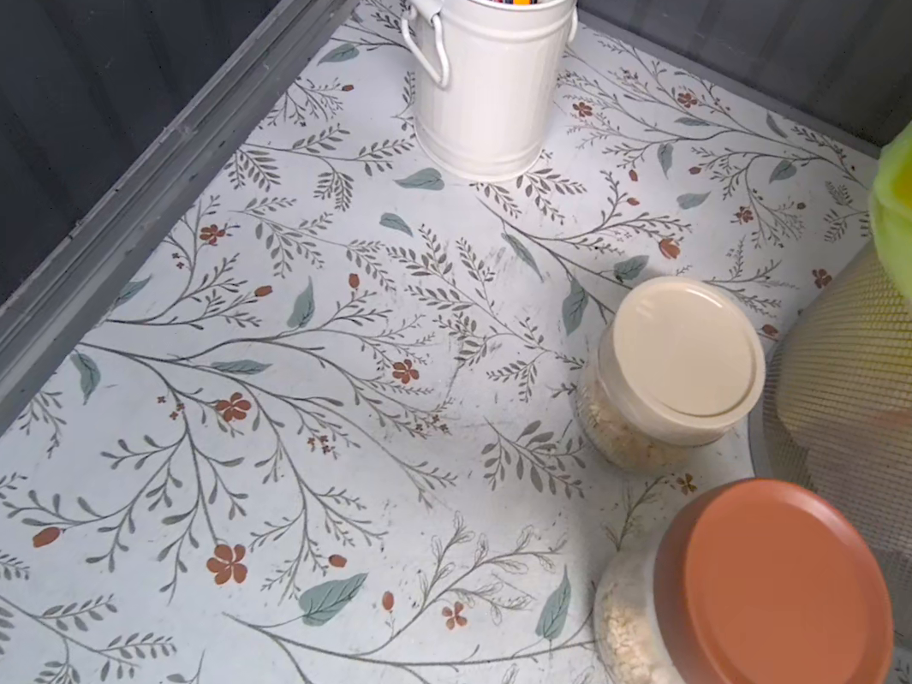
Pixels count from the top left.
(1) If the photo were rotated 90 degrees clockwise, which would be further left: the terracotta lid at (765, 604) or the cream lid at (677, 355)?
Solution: the terracotta lid
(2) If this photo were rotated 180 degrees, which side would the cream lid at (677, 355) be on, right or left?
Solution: left
